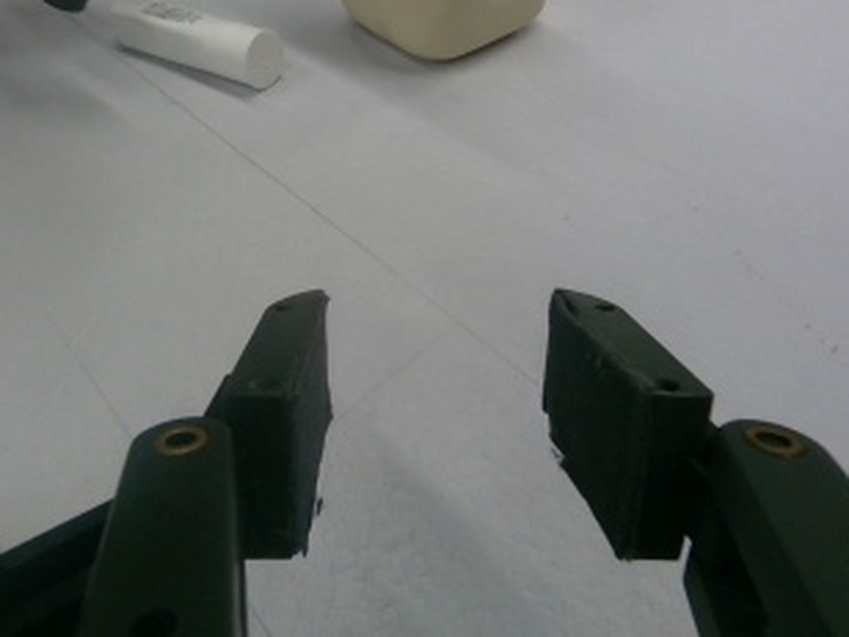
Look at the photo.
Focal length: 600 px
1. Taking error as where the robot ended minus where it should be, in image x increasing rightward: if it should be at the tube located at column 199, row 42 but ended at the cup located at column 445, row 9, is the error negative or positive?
positive
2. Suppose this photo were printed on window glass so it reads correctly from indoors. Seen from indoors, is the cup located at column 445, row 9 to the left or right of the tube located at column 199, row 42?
right
